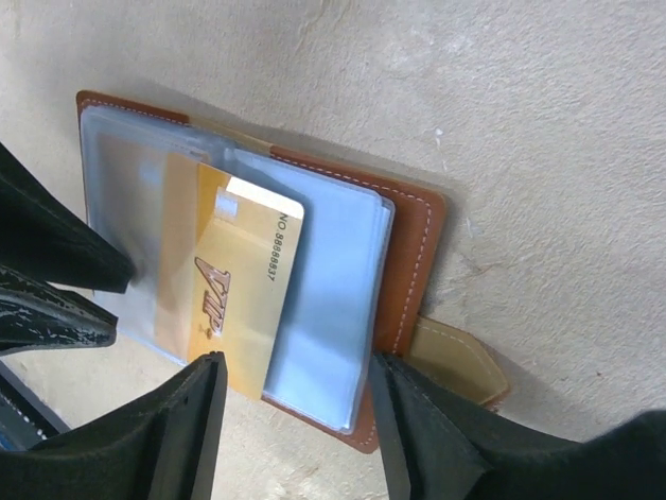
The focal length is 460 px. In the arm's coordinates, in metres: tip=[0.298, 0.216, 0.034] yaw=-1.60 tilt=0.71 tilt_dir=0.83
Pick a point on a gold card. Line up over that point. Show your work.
Gold card: pixel (242, 220)
Spot straight below the gripper: (317, 327)
Gap right in the picture ≈ -0.027 m
Gap up in the picture ≈ 0.035 m
Picture right, in the arm's axes = (cos(yaw), sin(yaw)) = (cos(-1.60), sin(-1.60)) = (-0.029, -1.000)
Picture up, in the arm's axes = (-sin(yaw), cos(yaw)) = (1.000, -0.029)
Move = gap right × picture right + gap up × picture up = -0.027 × (-0.029, -1.000) + 0.035 × (1.000, -0.029) = (0.036, 0.026) m
Goal = tip + move = (0.298, 0.216) + (0.036, 0.026) = (0.334, 0.242) m
Length of the move = √(0.036² + 0.026²) = 0.044 m
Lined up before moving (within 0.02 m)? 0.044 ≥ 0.02, so no
